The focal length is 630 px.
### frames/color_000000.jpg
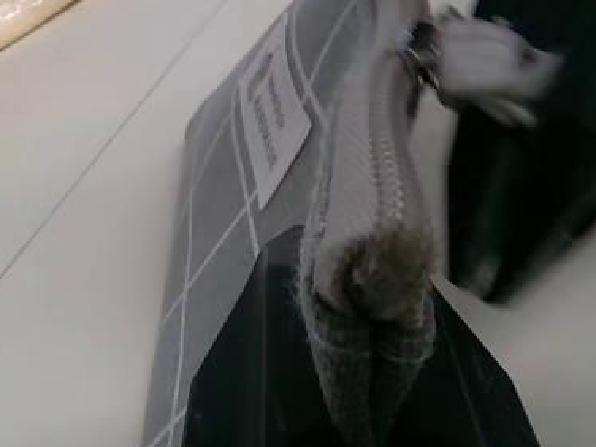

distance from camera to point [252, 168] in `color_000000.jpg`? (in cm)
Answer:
Point [252, 168] in `color_000000.jpg` sits about 15.2 cm away.
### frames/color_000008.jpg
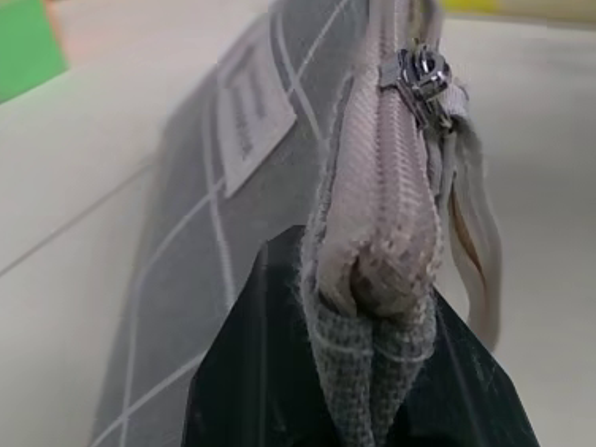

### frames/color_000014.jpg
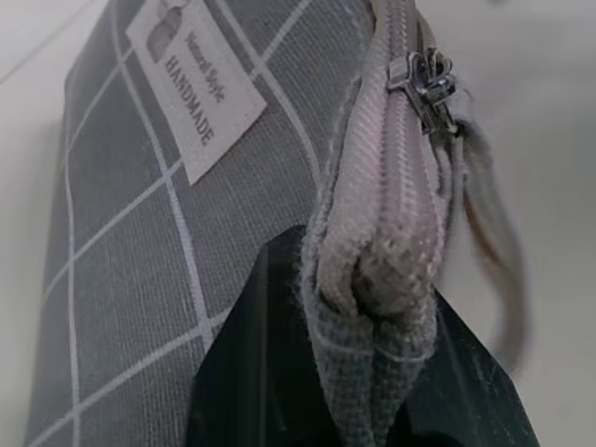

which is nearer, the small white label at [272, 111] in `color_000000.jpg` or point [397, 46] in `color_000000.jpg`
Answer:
Point [397, 46] in `color_000000.jpg`, by the look of it.
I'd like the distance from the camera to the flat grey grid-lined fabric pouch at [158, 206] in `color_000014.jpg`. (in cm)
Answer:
The flat grey grid-lined fabric pouch at [158, 206] in `color_000014.jpg` sits about 14.2 cm away.
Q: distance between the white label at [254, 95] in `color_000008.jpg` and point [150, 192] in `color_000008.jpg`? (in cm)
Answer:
roughly 10.9 cm
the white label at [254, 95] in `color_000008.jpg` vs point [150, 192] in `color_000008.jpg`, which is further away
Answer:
Point [150, 192] in `color_000008.jpg`, it's more distant.
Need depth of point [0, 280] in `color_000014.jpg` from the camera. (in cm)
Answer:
It's about 18.0 cm away.
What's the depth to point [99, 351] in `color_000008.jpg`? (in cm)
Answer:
Somewhere near 18.9 cm.
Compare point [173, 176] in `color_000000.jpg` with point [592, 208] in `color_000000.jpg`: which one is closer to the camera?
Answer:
It looks like point [592, 208] in `color_000000.jpg` is nearer.
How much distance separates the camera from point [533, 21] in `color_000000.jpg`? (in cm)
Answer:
About 8.6 cm.
